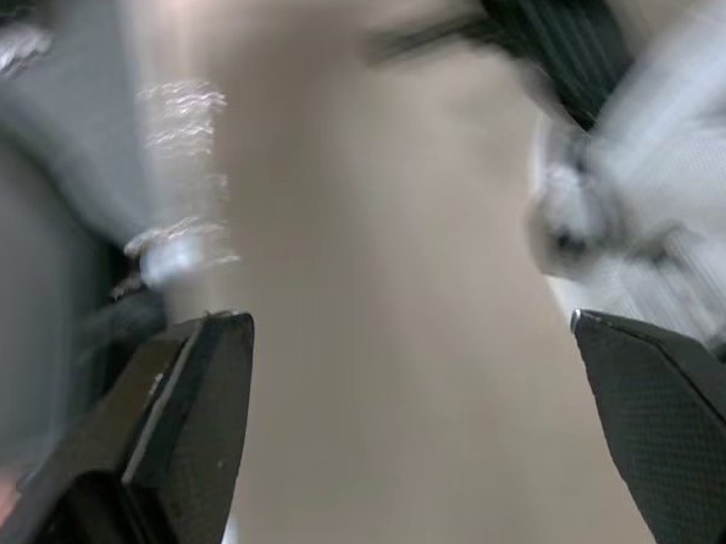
How much distance separates the camera from the spot at [228, 506], in m?
The depth of the spot at [228, 506] is 0.08 m.

Along the viewing direction, how far away is the spot at [171, 425], in m?
The distance between the lens and the spot at [171, 425] is 0.06 m.

Find the distance between the spot at [679, 414] and the camera. Report lengths in m.
The depth at the spot at [679, 414] is 0.07 m.

